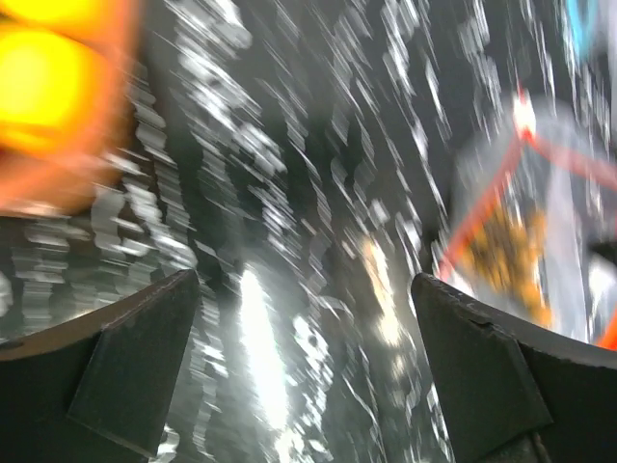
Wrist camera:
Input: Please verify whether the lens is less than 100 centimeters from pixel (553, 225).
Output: Yes
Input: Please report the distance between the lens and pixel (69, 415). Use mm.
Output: 72 millimeters
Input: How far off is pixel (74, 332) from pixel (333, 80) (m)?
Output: 0.380 meters
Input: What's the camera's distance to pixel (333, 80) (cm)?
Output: 40.5 centimeters
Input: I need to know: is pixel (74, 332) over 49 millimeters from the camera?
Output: Yes
